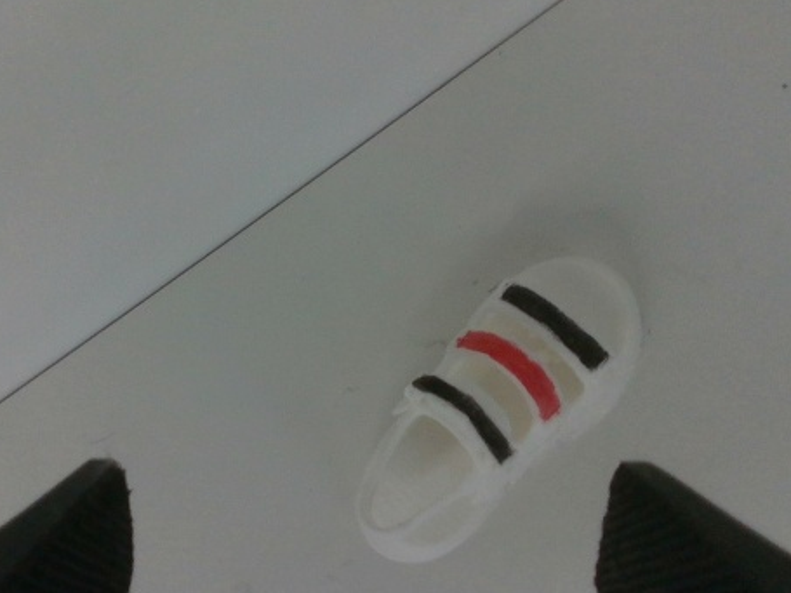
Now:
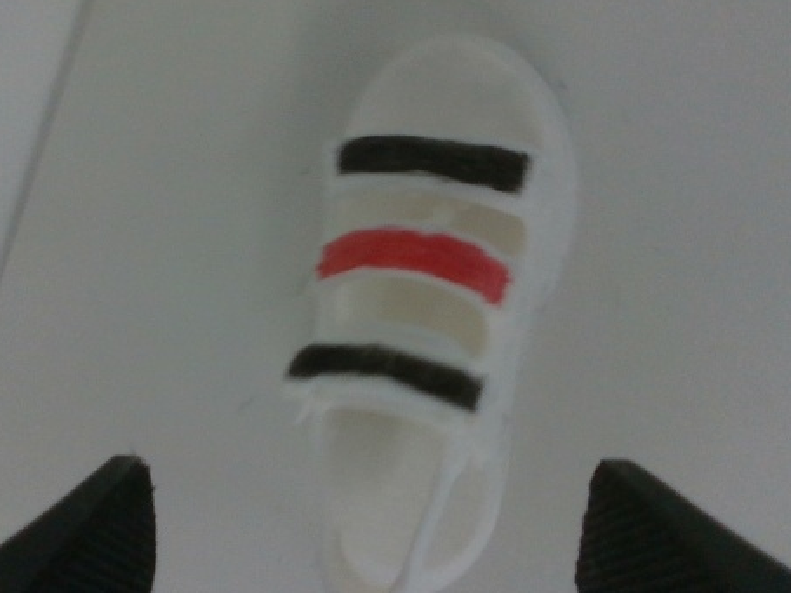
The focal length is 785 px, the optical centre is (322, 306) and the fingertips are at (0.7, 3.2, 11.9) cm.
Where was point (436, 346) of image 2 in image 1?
[500, 418]
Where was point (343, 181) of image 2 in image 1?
[499, 303]
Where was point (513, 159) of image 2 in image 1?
[599, 352]
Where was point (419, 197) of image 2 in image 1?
[536, 338]
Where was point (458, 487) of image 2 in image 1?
[454, 506]
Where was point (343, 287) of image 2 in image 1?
[464, 357]
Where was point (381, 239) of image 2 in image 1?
[504, 346]
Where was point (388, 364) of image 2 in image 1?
[472, 411]
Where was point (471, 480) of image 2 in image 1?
[463, 508]
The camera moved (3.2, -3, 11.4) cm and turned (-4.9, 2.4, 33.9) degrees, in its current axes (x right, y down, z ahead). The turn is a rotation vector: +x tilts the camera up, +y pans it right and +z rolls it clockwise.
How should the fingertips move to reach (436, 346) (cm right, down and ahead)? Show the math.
Match in image 1: (500, 418)
Lens distortion: small
Corrected for the turn = (500, 418) rotated by (4.9, -2.4, -33.9) degrees = (480, 246)
Disparity in y = 246 − 346 = -100 px
Pixels from centre = 246 − 306 = -60 px
Depth = (focal length × move down − pixels from centre × move ahead) / disparity = (785 × (-3) − (-60) × 11.4) / (-100) = (-2355 − (-684)) / (-100) = -1671 / (-100) = 16.7 cm
Right of the camera = (x − centre x) × depth / focal length = (436 − 322) × 16.7 / 785 = 2.4 cm
Down from the camera = (y − centre y) × depth / focal length = (346 − 306) × 16.7 / 785 = 0.9 cm
From the fingertips = (right, down, depth) − fingertips = (2.4, 0.9, 16.7) − (0.7, 3.2, 11.9) = (1.7, -2.3, 4.8) cm
Between the fingers? no
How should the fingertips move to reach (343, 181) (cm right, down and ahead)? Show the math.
Match in image 1: (499, 303)
Lens distortion: small
Corrected for the turn = (499, 303) rotated by (4.9, -2.4, -33.9) degrees = (417, 151)
Disparity in x = 417 − 343 = 74 px
Pixels from centre = 417 − 322 = 95 px
Depth = (focal length × move right − pixels from centre × move ahead) / disparity = (785 × 3.2 − 95 × 11.4) / 74 = (2512 − 1083) / 74 = 1429 / 74 = 19.3 cm
Right of the camera = (x − centre x) × depth / focal length = (343 − 322) × 19.3 / 785 = 0.5 cm
Down from the camera = (y − centre y) × depth / focal length = (181 − 306) × 19.3 / 785 = -3.1 cm
From the fingertips = (right, down, depth) − fingertips = (0.5, -3.1, 19.3) − (0.7, 3.2, 11.9) = (-0.2, -6.3, 7.4) cm
Between the fingers? no
